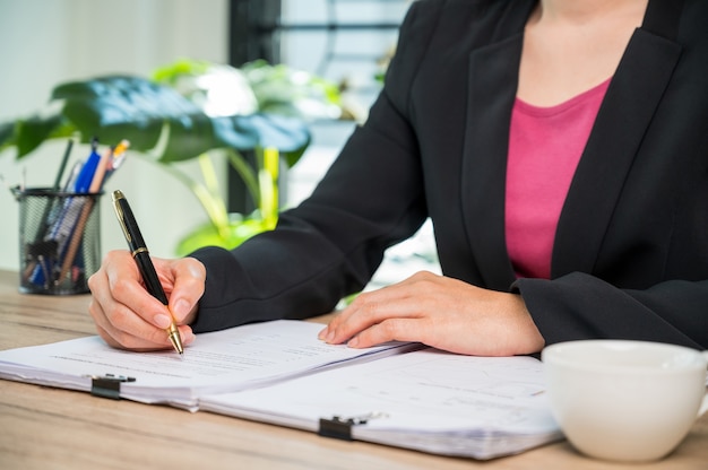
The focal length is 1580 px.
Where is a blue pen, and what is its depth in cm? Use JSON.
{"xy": [88, 170], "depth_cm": 148.8}
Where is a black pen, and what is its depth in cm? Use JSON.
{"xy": [144, 260], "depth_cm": 119.3}
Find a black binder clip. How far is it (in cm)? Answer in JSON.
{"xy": [344, 425], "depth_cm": 96.4}
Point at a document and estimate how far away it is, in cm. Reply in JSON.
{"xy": [415, 403], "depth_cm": 100.0}
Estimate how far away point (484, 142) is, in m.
1.42
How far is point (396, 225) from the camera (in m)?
1.51
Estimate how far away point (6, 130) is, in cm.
174.5
